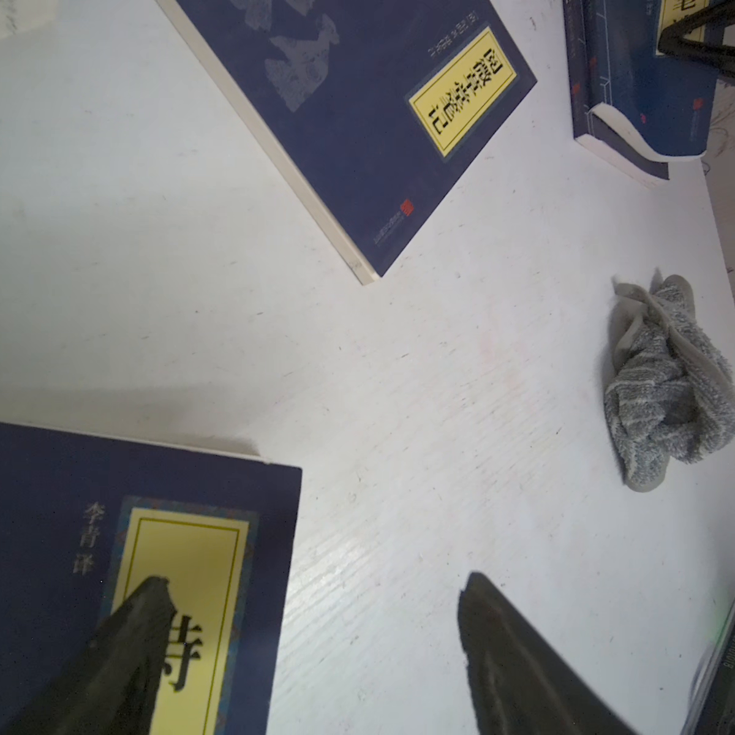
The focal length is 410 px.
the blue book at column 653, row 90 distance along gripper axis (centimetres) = 32.7
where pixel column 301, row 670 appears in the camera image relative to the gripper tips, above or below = below
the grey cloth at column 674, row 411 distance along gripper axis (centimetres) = 16.4
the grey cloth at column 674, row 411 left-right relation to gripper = right
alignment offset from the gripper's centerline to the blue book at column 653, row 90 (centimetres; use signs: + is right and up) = 27.0, 12.2
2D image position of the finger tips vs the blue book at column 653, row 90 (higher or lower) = lower
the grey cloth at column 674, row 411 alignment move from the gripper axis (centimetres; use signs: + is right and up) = 23.3, -6.1
